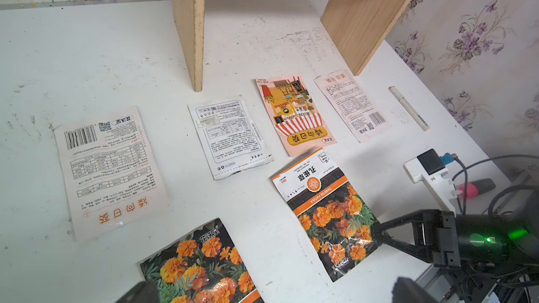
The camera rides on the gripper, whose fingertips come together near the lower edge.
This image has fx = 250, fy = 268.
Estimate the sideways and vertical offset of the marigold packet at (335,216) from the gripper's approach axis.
Right: 10.0 cm and down: 19.0 cm.

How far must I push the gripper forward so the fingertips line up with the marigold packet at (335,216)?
26.2 cm.

